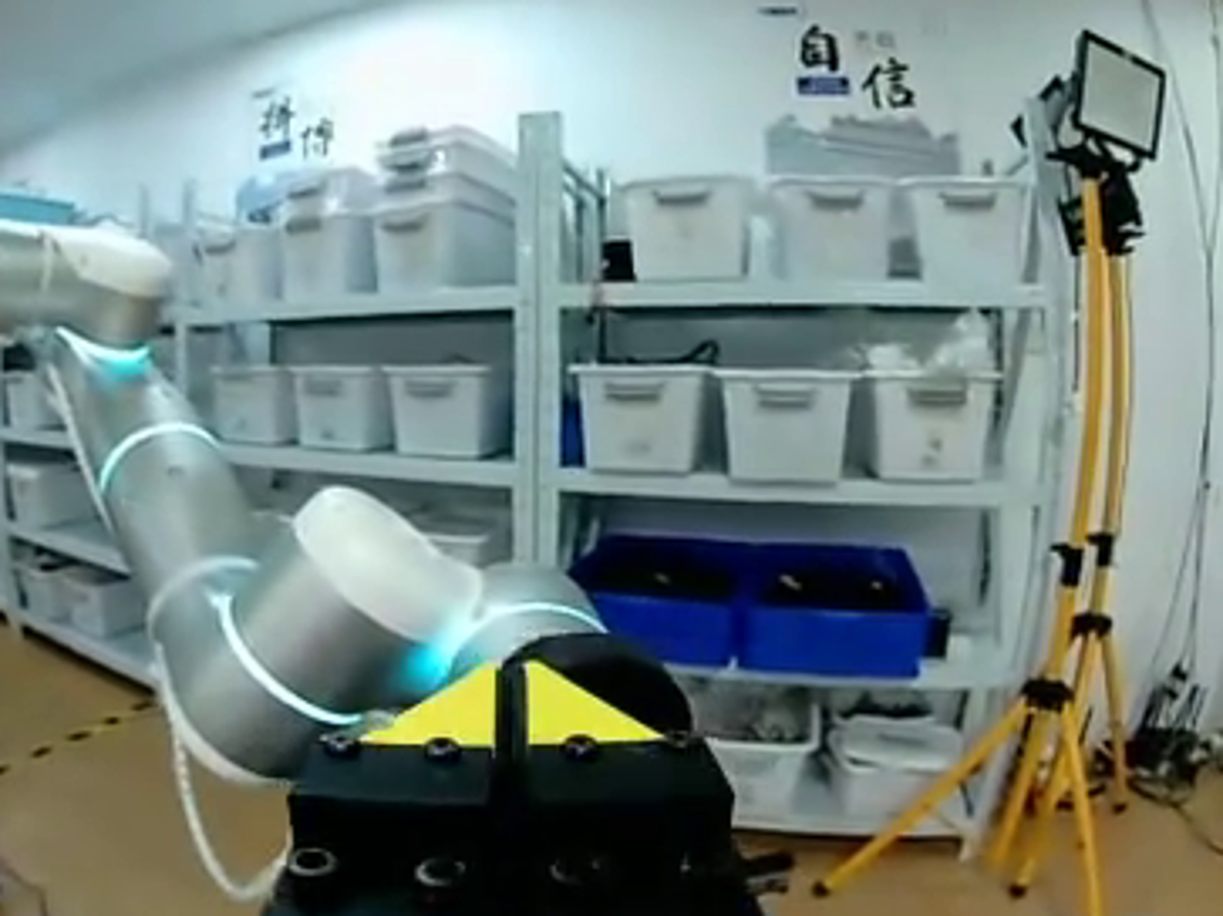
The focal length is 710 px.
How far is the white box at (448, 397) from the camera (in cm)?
176.3
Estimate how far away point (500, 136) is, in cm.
221.0
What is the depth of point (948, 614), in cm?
137.0
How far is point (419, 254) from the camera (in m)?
1.742
